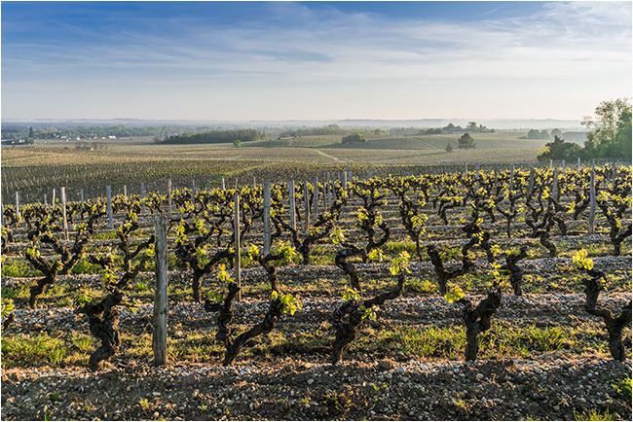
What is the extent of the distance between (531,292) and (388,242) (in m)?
6.29

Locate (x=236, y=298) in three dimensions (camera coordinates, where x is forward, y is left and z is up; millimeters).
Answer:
(10266, 1945, -2133)

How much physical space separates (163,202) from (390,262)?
21.1 m

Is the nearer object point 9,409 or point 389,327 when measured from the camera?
point 9,409

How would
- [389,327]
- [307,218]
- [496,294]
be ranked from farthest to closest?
[307,218], [389,327], [496,294]

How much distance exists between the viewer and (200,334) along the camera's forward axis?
870 cm

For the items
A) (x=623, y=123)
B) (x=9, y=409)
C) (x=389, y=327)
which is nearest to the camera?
(x=9, y=409)

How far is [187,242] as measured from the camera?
17.0 metres

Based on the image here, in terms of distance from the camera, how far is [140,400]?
20.2 feet

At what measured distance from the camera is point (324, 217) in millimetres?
16328

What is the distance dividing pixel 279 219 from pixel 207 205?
11.4 metres

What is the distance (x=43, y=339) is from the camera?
8.41m

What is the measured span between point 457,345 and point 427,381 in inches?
65.5

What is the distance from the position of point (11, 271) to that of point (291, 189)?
389 inches

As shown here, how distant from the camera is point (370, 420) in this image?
5785 millimetres

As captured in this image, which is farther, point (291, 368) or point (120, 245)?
point (120, 245)

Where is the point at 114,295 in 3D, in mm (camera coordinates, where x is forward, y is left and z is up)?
(7199, 3430, -1430)

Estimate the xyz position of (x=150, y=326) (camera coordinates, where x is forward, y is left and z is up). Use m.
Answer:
(9.16, 3.59, -2.49)

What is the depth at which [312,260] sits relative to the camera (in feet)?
45.9

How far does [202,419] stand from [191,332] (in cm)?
318

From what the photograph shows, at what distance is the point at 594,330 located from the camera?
8391mm

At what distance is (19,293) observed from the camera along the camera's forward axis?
11.4 m

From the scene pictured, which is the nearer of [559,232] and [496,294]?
[496,294]
